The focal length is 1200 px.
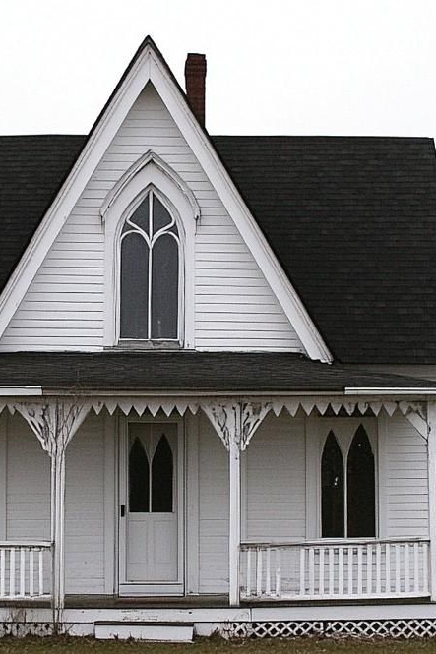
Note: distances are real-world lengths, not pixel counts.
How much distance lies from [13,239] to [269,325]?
4.70m

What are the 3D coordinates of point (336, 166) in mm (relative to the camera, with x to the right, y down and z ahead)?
(2119, -2880, 22100)

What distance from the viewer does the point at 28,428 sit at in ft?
58.9

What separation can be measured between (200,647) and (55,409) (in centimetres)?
368

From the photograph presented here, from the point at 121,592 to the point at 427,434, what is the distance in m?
5.01

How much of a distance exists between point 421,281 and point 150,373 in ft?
18.2

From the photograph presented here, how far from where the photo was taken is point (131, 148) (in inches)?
734

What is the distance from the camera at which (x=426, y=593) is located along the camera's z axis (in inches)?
657

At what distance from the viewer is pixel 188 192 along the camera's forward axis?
1844 cm

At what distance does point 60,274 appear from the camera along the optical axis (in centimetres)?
1829

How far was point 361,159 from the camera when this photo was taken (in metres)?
22.3

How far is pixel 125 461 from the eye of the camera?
1782 centimetres

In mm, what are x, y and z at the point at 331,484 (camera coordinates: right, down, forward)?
(1723, 2399, 18325)

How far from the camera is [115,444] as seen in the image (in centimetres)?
1780

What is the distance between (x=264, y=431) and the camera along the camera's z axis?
1822 centimetres

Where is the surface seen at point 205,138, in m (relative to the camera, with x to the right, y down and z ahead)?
(-0.20, -2.83, 18.35)

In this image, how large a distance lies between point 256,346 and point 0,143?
7.08 metres

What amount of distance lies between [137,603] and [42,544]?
1.53m
